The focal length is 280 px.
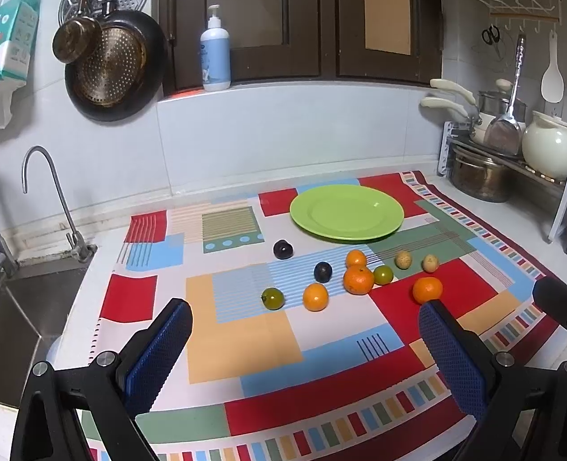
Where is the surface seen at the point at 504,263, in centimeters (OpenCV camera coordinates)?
(37.7, 6.1, 35.9)

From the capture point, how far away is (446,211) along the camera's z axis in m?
0.525

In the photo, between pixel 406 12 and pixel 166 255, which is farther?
pixel 406 12

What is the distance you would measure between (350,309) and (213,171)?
40.2 cm

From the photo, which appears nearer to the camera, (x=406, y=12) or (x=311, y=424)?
(x=311, y=424)

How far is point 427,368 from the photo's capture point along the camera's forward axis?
0.784ft

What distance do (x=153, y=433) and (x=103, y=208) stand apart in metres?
0.498

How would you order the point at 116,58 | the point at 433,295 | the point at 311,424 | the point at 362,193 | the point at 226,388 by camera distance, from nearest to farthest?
1. the point at 311,424
2. the point at 226,388
3. the point at 433,295
4. the point at 116,58
5. the point at 362,193

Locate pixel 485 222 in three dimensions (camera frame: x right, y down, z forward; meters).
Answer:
(0.432, -0.015, 0.474)

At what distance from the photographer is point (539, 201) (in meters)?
0.520

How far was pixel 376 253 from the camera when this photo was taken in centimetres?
41.9

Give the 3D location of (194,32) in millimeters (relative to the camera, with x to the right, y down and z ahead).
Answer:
(-200, -417, 454)

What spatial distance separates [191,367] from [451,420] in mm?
276

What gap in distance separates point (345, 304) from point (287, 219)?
23.8 centimetres

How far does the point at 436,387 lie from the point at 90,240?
66.8cm

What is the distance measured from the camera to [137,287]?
1.227 ft

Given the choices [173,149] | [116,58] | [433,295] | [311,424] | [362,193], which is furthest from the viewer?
[362,193]

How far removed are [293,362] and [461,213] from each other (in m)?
0.486

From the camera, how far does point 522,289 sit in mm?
301

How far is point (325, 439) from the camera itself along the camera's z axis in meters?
0.192

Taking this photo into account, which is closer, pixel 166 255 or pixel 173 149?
pixel 166 255

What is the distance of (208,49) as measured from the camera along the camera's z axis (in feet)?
1.429

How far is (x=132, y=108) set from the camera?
43.5 centimetres
